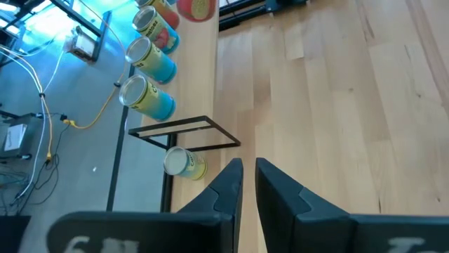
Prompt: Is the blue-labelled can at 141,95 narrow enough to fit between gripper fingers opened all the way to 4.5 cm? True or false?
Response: False.

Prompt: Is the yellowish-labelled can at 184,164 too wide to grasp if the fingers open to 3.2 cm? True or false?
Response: True.

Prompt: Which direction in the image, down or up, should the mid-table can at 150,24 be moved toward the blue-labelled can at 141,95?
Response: Down.

